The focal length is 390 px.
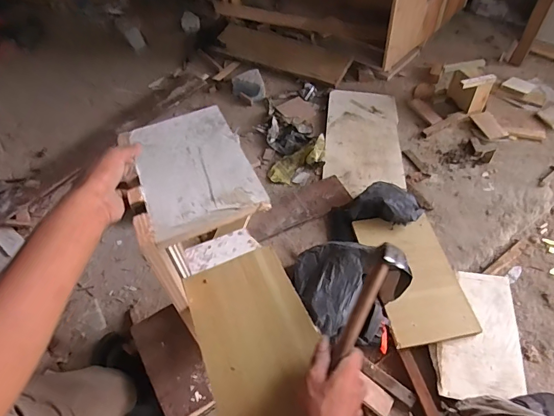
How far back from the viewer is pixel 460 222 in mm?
1181

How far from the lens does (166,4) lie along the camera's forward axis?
6.849 feet

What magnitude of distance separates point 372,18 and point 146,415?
73.92 inches

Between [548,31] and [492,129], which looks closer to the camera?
[492,129]

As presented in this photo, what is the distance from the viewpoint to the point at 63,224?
0.40m

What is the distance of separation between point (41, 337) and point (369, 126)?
1.31 m

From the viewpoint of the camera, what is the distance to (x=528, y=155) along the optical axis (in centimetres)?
133.2

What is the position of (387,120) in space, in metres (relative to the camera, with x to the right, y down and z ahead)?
(0.420, -0.330, 1.474)

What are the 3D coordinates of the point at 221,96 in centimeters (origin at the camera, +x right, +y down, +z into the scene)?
(-23.3, -47.1, 164.1)

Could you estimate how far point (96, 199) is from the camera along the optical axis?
0.44 meters

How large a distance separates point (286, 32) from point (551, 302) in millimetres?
1507

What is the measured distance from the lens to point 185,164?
554mm

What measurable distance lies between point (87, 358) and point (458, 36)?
195.5cm

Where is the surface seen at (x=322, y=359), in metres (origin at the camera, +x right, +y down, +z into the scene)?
(0.054, 0.178, 0.458)

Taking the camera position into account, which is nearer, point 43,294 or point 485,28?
point 43,294

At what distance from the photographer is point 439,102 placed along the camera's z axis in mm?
1508

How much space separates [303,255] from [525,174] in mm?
828

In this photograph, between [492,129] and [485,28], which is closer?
[492,129]

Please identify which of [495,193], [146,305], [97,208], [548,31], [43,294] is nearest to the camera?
[43,294]

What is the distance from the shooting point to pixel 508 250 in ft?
3.72

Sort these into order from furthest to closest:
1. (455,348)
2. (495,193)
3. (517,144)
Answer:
(517,144) → (495,193) → (455,348)

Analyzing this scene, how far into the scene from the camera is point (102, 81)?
1.76 metres

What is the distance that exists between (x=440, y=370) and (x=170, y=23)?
1962 millimetres
